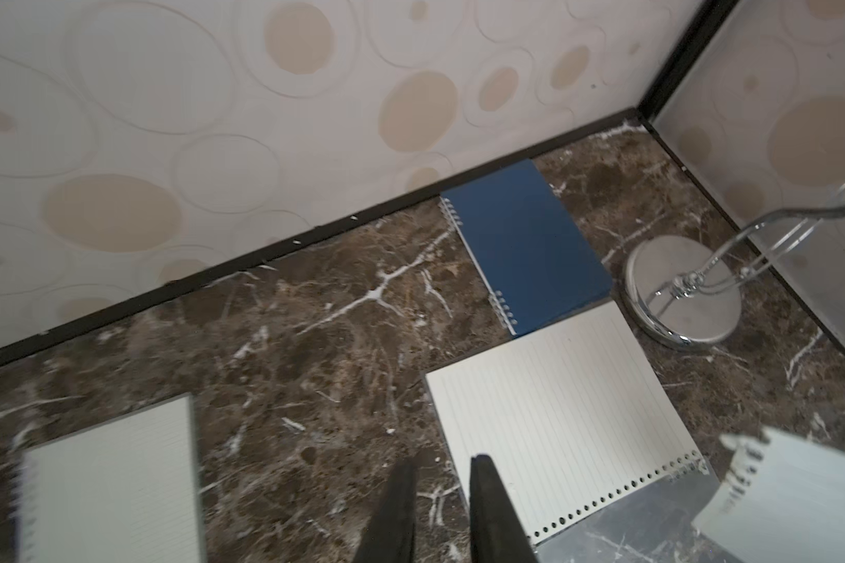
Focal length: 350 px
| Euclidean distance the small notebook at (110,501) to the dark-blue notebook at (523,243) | 20 inches |
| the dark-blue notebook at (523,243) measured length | 9 inches |
